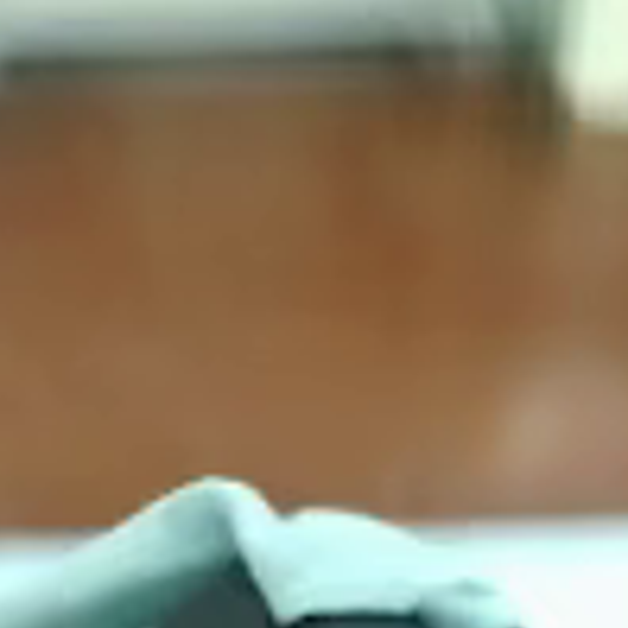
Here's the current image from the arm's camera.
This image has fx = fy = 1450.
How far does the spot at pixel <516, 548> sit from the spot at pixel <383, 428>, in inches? 5.6
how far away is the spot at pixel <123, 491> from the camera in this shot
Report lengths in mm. 997
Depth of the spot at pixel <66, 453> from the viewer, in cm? 102.9
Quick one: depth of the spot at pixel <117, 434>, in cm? 104.4
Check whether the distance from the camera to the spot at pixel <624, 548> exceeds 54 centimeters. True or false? True
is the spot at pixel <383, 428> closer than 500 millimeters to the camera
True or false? False
